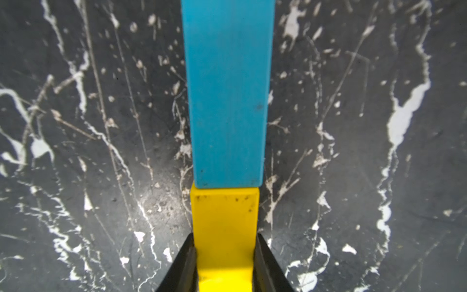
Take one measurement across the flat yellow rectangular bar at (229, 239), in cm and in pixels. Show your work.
Physical size ≈ 2.9 cm
Edges: (193, 238), (255, 240)
Size in pixels = √((255 − 193)² + (240 − 238)²) = 62 px
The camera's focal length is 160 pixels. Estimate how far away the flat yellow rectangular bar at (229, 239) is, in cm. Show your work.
Depth = focal length × physical size ÷ size in pixels = 160 × 2.9 ÷ 62 = 7.5 cm
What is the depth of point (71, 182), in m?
0.083
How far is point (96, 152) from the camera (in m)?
0.079
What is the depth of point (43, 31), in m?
0.063
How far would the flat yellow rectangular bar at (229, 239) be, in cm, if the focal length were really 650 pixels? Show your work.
Depth = focal length × physical size ÷ size in pixels = 650 × 2.9 ÷ 62 = 30.4 cm
